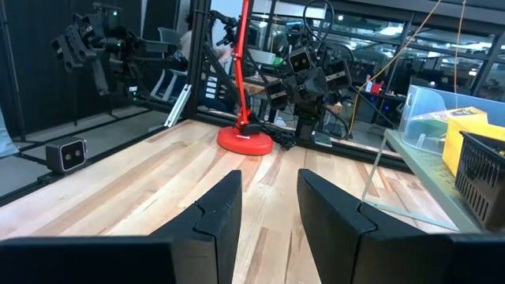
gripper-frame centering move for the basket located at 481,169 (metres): 0.17 right / 0.03 down
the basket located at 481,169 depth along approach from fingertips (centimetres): 8
